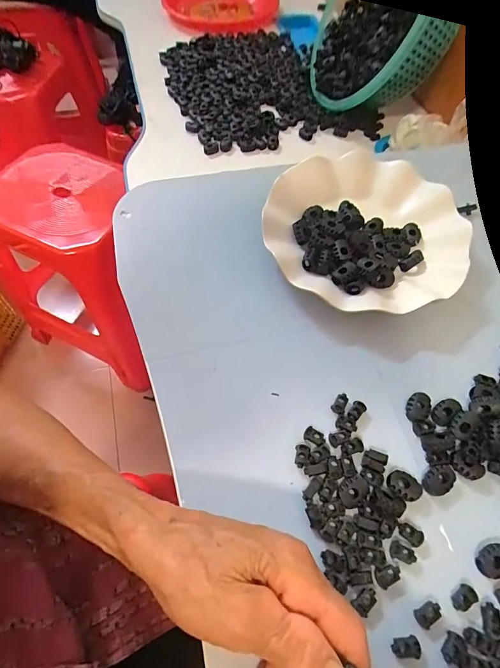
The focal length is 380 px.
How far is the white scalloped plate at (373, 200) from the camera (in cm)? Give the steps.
Endpoints: (261, 229), (472, 229)
Physical span ≈ 19.1 cm
Span in the image = 472 − 261 = 211 px
Depth = focal length × physical span ÷ span in the image = 380 × 19.1 ÷ 211 = 34.4 cm
